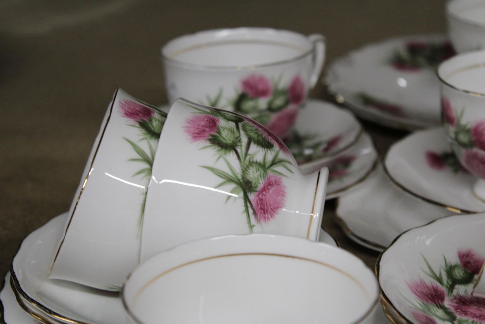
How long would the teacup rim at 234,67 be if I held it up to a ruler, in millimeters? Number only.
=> 85
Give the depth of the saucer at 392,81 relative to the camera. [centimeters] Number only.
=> 57.7
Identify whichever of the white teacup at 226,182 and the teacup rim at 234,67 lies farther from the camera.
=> teacup rim
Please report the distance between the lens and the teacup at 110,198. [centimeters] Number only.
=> 33.4
